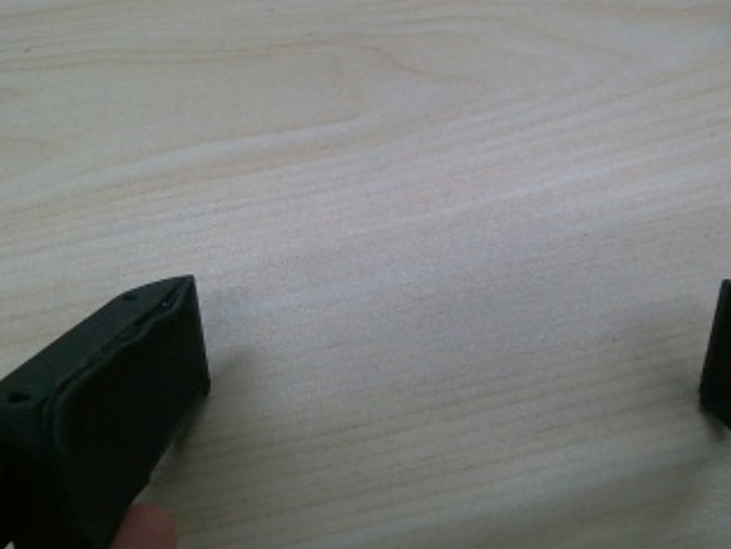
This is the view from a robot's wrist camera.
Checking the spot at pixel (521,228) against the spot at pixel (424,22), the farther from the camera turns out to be the spot at pixel (424,22).
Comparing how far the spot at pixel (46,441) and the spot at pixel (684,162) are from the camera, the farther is the spot at pixel (684,162).
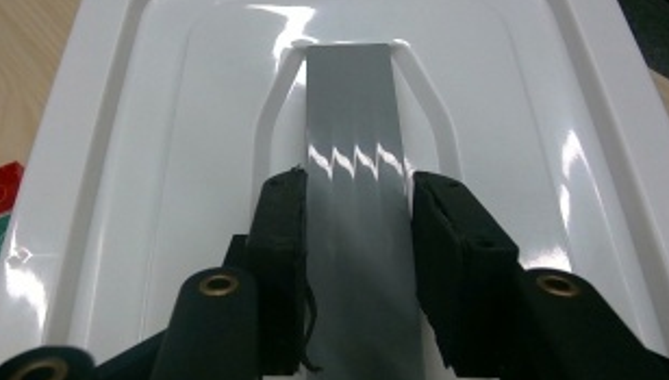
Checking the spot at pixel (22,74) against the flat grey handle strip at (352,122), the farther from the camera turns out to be the spot at pixel (22,74).
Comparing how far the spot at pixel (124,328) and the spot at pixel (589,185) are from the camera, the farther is the spot at pixel (589,185).
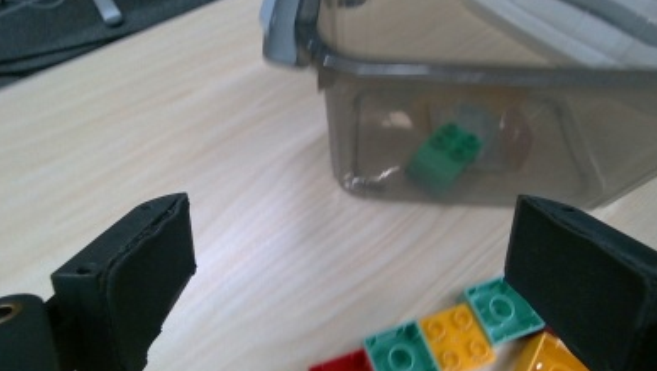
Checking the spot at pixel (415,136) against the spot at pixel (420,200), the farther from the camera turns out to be the spot at pixel (420,200).
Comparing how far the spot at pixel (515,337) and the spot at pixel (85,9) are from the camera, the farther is the spot at pixel (85,9).
